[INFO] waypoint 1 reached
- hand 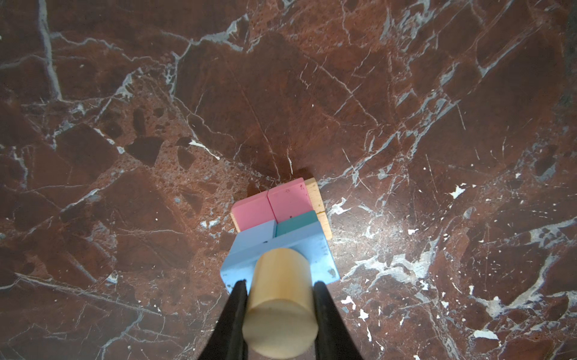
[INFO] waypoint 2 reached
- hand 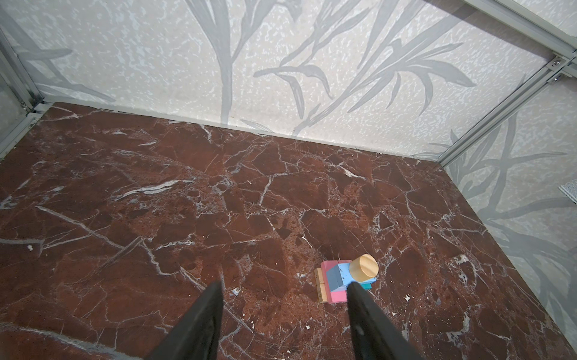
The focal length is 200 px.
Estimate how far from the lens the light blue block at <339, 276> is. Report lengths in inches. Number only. 12.1
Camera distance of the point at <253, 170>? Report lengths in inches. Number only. 18.4
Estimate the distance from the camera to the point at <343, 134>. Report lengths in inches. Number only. 25.2
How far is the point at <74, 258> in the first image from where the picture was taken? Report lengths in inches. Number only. 7.5
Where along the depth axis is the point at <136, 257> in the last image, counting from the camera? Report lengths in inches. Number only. 11.9
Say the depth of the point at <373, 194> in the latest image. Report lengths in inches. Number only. 21.3
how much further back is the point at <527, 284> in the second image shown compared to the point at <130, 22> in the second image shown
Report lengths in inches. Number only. 6.6
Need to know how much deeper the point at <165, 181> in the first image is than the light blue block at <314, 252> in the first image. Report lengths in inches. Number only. 2.7
